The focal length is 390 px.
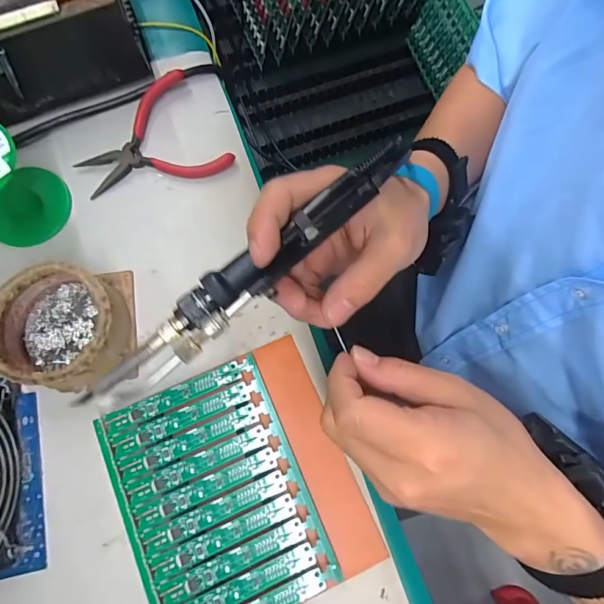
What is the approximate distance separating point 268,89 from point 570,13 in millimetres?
498

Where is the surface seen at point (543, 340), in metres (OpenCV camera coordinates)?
(0.197, 0.032, 0.319)

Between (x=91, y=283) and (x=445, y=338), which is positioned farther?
(x=445, y=338)

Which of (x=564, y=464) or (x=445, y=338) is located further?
(x=445, y=338)

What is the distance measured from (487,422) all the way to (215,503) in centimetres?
18.7

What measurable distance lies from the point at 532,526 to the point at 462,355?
0.209 meters

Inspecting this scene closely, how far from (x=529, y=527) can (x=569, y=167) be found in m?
0.218

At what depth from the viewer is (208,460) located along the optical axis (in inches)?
10.92

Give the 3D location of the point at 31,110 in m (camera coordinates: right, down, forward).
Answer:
(-0.228, -0.162, 0.329)

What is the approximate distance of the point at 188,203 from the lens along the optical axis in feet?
1.102

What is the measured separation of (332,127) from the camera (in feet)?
2.108

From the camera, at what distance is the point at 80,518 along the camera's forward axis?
279mm

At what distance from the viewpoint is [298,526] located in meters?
0.271

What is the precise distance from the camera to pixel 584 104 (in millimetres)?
239

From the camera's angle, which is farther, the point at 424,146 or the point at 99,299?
the point at 424,146

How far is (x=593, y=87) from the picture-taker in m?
0.233

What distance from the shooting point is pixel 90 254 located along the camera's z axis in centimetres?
32.1

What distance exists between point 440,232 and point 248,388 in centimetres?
19.9

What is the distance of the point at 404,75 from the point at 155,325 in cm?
61.9

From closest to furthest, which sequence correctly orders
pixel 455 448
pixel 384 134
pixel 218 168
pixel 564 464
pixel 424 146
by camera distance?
pixel 455 448 < pixel 564 464 < pixel 424 146 < pixel 218 168 < pixel 384 134

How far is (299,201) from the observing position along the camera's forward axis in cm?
20.8

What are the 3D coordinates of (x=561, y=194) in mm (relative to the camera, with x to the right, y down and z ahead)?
(173, -71, 260)

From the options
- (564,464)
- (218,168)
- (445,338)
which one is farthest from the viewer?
(445,338)
